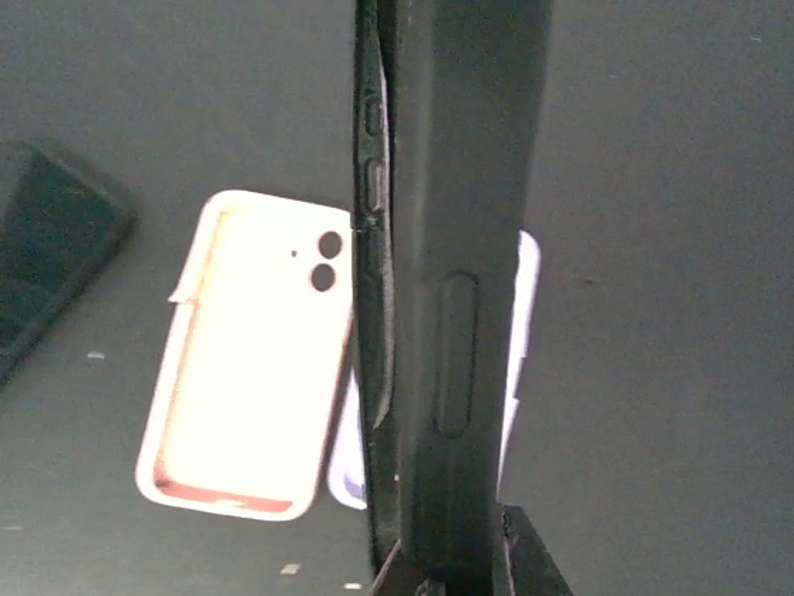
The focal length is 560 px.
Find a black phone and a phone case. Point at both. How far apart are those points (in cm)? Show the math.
Black phone: at (67, 219), depth ≈ 26.5 cm
Phone case: at (253, 352), depth ≈ 26.8 cm
Offset across the image ≈ 11.0 cm
Depth offset = 26.8 − 26.5 = 0.3 cm
Distance = √(offset across the image² + depth offset²) = √(11.0² + 0.3²) = 11.0 cm
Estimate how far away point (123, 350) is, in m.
0.26
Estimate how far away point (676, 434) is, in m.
0.29
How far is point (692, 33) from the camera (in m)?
0.33
